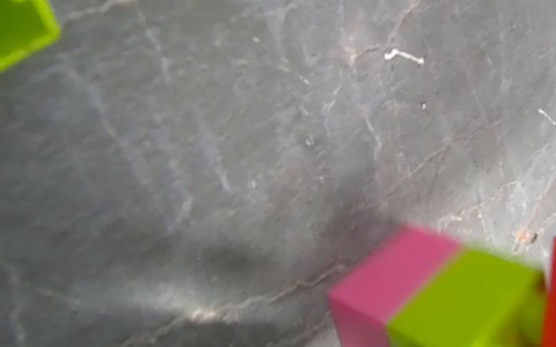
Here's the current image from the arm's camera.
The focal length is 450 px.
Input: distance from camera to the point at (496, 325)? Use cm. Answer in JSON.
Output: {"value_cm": 8}
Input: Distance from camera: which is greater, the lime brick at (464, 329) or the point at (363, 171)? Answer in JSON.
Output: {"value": "point at (363, 171)"}
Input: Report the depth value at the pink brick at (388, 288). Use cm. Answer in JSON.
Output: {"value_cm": 10}
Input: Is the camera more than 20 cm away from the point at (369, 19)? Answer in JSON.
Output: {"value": false}
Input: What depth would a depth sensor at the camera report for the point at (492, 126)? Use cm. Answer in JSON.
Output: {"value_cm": 14}
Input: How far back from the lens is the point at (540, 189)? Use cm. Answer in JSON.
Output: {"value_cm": 16}
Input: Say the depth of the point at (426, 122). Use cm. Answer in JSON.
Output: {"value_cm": 12}
